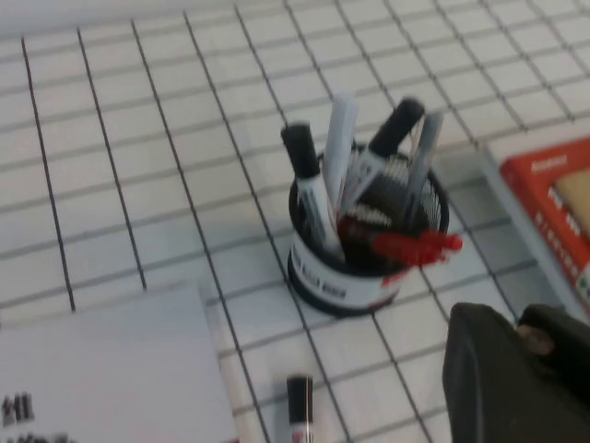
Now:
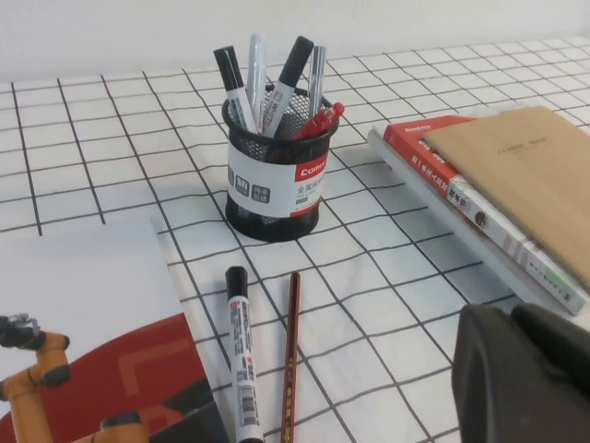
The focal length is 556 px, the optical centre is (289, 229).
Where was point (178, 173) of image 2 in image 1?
[231, 202]
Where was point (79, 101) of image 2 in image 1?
[107, 73]
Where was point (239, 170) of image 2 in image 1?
[308, 262]
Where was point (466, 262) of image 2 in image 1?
hidden
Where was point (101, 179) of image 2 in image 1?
[139, 212]
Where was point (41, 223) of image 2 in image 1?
[72, 289]
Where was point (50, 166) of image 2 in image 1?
[77, 190]
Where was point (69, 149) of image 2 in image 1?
[99, 162]
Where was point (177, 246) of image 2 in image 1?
[230, 326]
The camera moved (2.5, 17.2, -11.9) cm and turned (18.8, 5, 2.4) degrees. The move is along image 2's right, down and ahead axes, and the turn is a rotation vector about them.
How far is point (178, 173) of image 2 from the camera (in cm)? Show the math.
In image 1: (231, 202)
Lens distortion: small
Corrected for the turn = (231, 202) rotated by (-18.8, -5, -2.4) degrees = (180, 393)
Parallax in y = 393 - 173 = 220 px
Pixels from centre = 393 - 229 = 164 px
Depth = (focal length × move down - pixels from centre × move ahead) / parallax = (556 × 17.2 - 164 × (-11.9)) / 220 = (9563.2 - (-1951.6)) / 220 = 11514.8 / 220 = 52.3 cm
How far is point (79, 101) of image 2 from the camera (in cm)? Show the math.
In image 1: (107, 73)
Lens distortion: small
Corrected for the turn = (107, 73) rotated by (-18.8, -5, -2.4) degrees = (56, 266)
Parallax in y = 266 - 101 = 165 px
Pixels from centre = 266 - 229 = 37 px
Depth = (focal length × move down - pixels from centre × move ahead) / parallax = (556 × 17.2 - 37 × (-11.9)) / 165 = (9563.2 - (-440.3)) / 165 = 10003.5 / 165 = 60.6 cm
